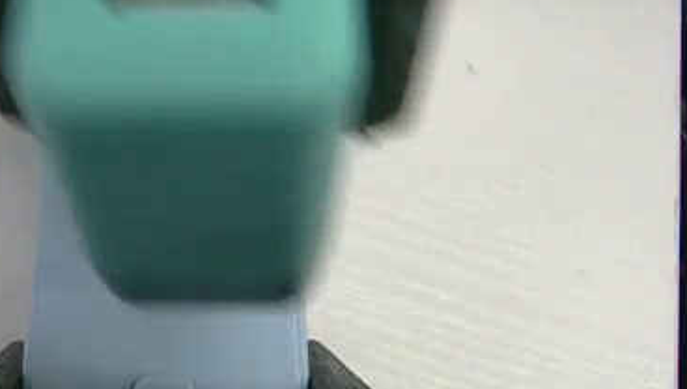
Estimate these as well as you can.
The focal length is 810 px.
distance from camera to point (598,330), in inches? 7.1
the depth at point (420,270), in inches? 7.0
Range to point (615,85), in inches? 8.7
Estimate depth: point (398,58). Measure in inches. 2.7
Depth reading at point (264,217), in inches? 2.7
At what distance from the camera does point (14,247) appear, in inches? 6.2
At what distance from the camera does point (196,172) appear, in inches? 2.4
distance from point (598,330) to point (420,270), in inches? 1.5
